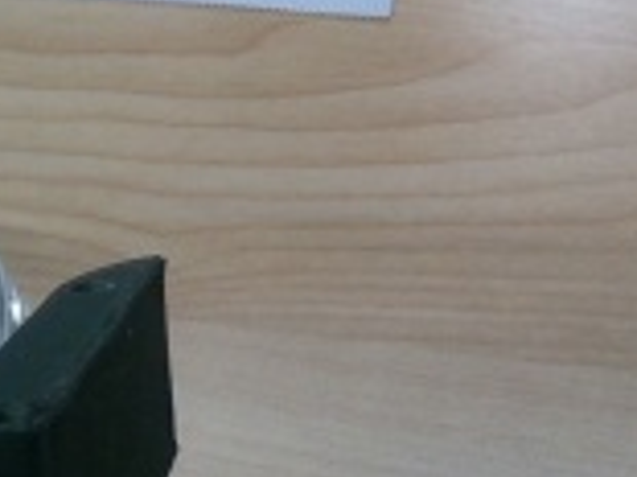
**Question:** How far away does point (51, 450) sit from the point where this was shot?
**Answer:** Roughly 6.9 centimeters from the viewpoint.

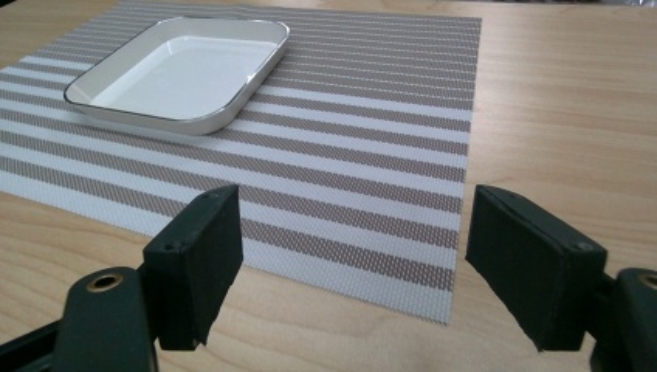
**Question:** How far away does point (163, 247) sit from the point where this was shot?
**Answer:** Roughly 6.5 centimeters from the viewpoint.

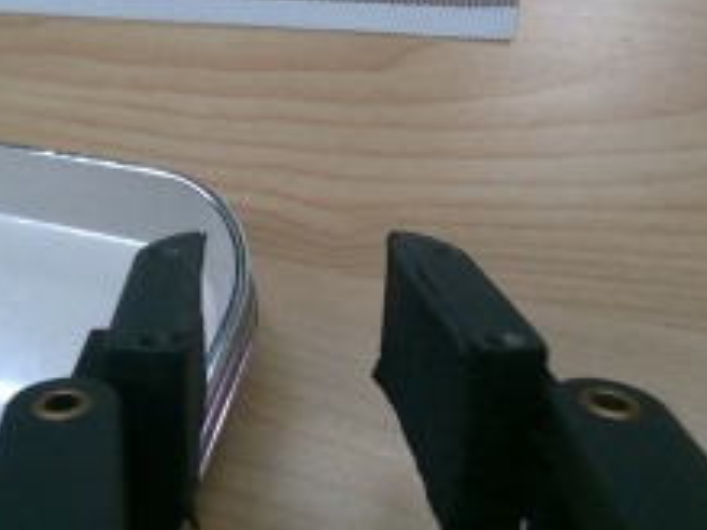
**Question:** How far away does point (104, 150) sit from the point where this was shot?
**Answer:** Roughly 19.4 centimeters from the viewpoint.

